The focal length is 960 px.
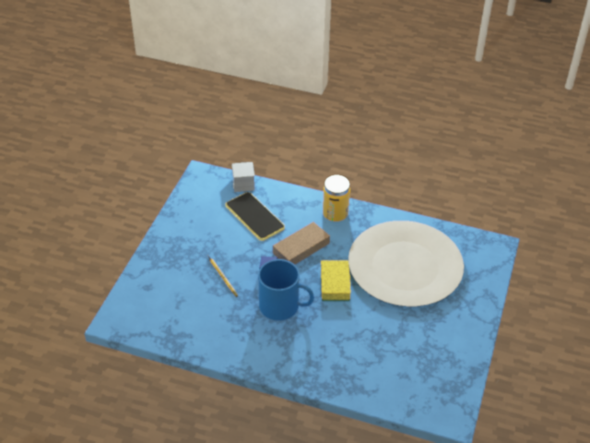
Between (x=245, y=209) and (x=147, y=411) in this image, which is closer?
(x=245, y=209)

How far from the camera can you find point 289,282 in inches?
84.58

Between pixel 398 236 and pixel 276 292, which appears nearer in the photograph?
pixel 276 292

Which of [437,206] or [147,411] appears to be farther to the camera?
[437,206]

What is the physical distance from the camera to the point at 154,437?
2656mm

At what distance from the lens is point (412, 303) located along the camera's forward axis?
84.10 inches

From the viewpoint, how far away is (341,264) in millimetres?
2197

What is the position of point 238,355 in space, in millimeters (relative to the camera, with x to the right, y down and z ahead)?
(-121, 287, 2049)

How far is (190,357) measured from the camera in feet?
6.708

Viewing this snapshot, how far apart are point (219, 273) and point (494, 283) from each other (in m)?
0.632

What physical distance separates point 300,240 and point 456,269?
0.368 metres

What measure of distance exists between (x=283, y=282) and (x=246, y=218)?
0.799 feet

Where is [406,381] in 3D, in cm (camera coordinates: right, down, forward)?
(23.3, 33.5, 200.7)

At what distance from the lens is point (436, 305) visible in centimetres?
215.4

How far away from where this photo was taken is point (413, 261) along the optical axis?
224.1 centimetres

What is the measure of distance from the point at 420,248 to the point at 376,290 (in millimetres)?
179

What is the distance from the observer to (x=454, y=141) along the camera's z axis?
3552 mm
